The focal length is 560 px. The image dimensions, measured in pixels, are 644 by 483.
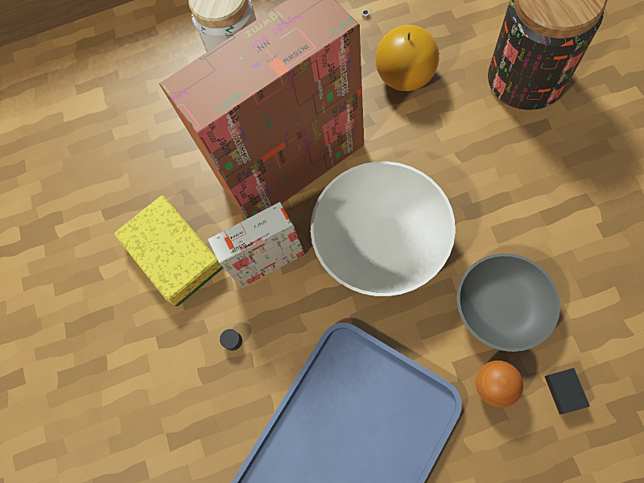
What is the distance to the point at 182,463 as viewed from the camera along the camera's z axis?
545 millimetres

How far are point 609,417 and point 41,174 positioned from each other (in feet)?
2.21

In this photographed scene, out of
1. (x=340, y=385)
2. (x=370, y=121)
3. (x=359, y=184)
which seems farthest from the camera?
(x=370, y=121)

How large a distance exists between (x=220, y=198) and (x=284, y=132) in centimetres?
15.8

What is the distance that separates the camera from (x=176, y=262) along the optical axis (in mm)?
584

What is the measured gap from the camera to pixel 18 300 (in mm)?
617

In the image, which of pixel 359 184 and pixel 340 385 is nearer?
pixel 340 385

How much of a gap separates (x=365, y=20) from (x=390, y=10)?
0.117 ft

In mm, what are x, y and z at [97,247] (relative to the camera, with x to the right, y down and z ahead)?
(-254, 7, 630)

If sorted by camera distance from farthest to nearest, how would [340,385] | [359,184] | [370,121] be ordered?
1. [370,121]
2. [359,184]
3. [340,385]

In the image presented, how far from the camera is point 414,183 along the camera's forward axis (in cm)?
58.4

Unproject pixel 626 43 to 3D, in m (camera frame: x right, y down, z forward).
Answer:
(0.359, -0.233, 0.655)

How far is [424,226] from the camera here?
1.936ft

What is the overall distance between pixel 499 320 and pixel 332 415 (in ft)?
0.63

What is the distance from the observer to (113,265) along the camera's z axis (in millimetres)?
621

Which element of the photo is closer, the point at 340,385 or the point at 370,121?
the point at 340,385

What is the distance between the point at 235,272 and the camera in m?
0.55

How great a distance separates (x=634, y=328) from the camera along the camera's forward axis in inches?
21.58

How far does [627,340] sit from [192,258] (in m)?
0.44

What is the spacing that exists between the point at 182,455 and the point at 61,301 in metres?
0.22

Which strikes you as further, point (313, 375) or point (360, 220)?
point (360, 220)

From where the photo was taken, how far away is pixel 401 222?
0.60m

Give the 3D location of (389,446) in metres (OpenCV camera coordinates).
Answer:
(0.064, 0.195, 0.530)
